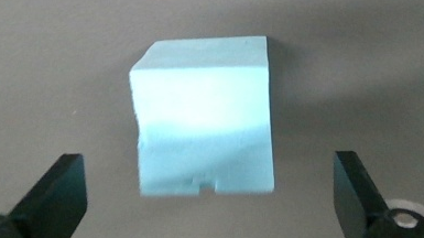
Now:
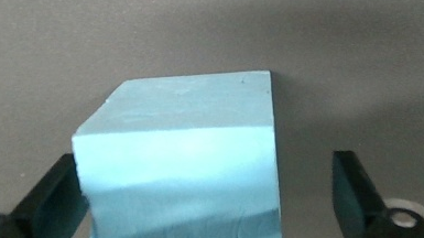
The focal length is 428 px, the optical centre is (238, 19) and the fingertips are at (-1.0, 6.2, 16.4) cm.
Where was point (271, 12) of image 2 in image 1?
out of view
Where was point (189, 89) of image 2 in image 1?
[206, 47]
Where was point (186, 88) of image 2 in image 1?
[204, 46]
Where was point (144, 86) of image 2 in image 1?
[172, 44]
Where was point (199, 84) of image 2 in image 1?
[214, 43]
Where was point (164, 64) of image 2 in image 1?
[186, 29]
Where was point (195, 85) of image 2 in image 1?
[210, 44]
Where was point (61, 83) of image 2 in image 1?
[107, 41]
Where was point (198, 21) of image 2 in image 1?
out of view
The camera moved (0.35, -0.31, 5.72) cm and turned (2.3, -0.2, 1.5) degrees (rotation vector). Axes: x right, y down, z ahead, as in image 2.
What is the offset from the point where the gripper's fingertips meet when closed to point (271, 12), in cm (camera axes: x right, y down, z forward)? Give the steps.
Match in image 1: out of view, so can't triangulate
Estimated depth ≈ 17.7 cm
Right of the camera = (x − centre x) × depth / focal length = (271 − 238) × 17.7 / 428 = 1.4 cm
Down from the camera = (y − centre y) × depth / focal length = (12 − 19) × 17.7 / 428 = -0.3 cm
Offset = (right, down, depth) − fingertips = (1.4, -0.3, 17.7) − (-1.0, 6.2, 16.4) = (2.4, -6.5, 1.3) cm
Would the fingertips close on that exact spot? no
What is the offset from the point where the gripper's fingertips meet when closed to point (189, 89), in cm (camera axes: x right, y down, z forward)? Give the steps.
Match in image 1: (206, 47)
Lens distortion: small
With the camera's turn undone = (206, 47) rotated by (-2.3, 0.2, -1.5) degrees = (208, 65)
Disparity in y = 65 − 89 = -24 px
Pixels from centre = 65 − 19 = 46 px
Depth = (focal length × move down − pixels from centre × move ahead) / disparity = (428 × (-0.31) − 46 × 5.72) / (-24) = (-132.68 − 263.12) / (-24) = -395.8 / (-24) = 16.5 cm
Right of the camera = (x − centre x) × depth / focal length = (189 − 238) × 16.5 / 428 = -1.9 cm
Down from the camera = (y − centre y) × depth / focal length = (89 − 19) × 16.5 / 428 = 2.7 cm
Offset = (right, down, depth) − fingertips = (-1.9, 2.7, 16.5) − (-1.0, 6.2, 16.4) = (-0.9, -3.5, 0.1) cm
Would the fingertips close on that exact spot? no
